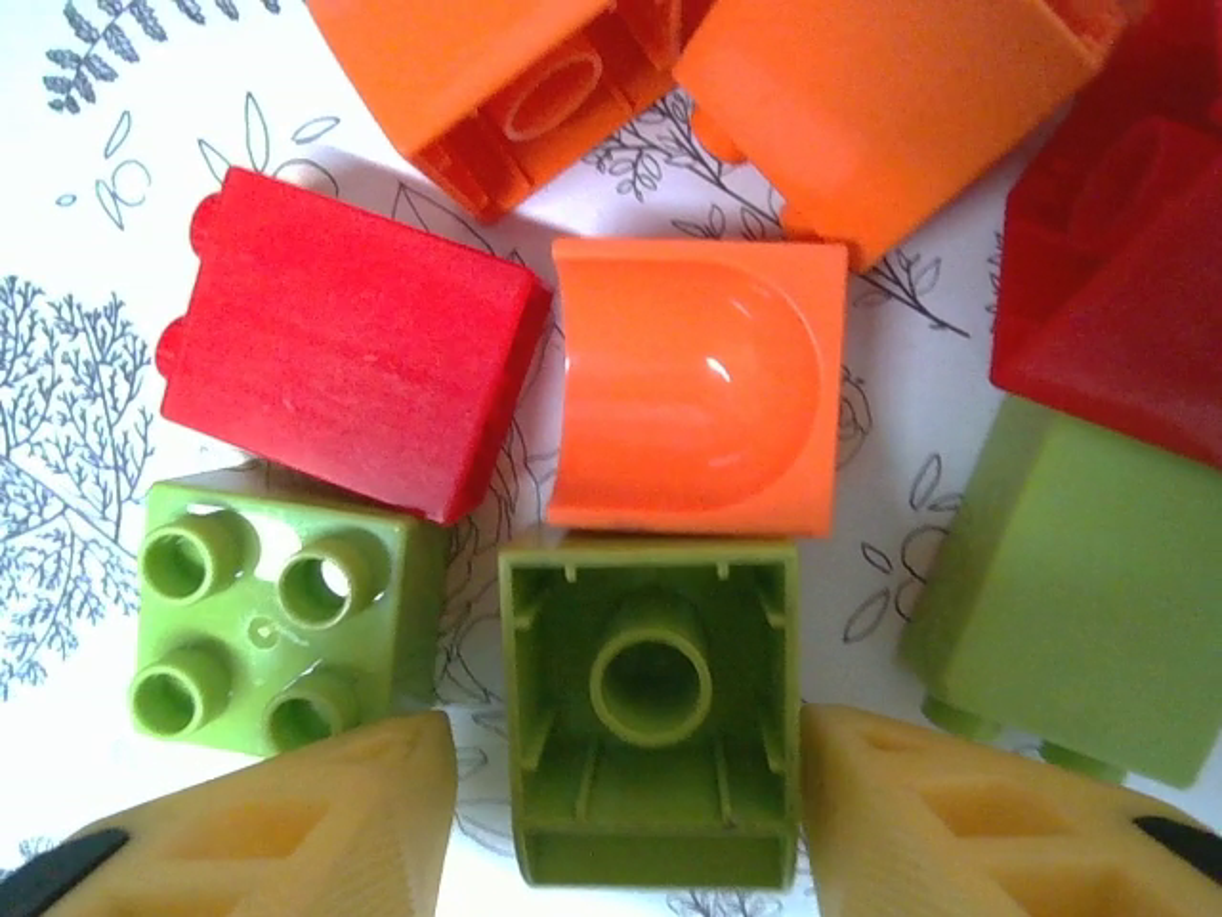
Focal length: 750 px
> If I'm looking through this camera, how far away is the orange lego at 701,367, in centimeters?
8.5 cm.
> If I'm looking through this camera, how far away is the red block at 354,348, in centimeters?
8.6 cm.
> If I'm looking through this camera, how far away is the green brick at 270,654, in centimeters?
8.9 cm.
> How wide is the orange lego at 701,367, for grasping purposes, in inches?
1.2 in.
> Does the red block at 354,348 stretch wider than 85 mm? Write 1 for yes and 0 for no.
0
